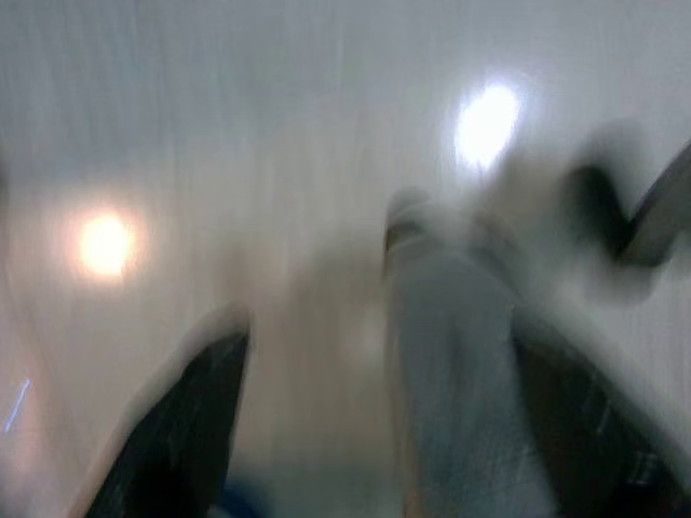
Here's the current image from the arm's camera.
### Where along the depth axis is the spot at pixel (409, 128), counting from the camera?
62 cm

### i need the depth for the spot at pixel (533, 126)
60 cm

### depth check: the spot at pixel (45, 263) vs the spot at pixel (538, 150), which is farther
the spot at pixel (45, 263)

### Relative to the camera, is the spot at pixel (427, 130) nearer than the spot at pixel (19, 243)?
yes

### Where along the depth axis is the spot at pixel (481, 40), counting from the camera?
58 cm

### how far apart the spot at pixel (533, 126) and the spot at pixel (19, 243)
81 cm

